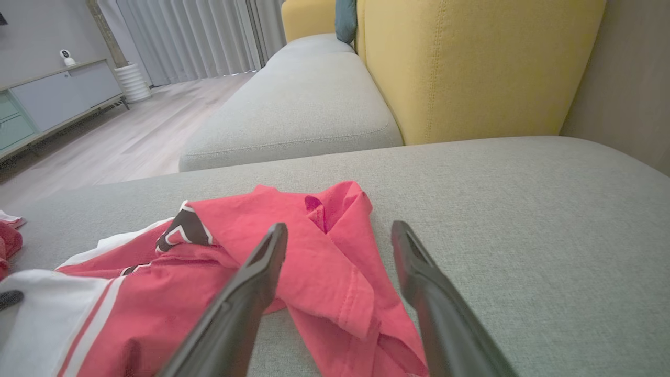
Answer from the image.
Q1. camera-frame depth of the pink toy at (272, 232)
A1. I don't see a pink toy.

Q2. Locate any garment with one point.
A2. (324, 262)

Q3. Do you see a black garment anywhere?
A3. no

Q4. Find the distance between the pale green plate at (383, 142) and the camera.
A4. I can't spot any pale green plate.

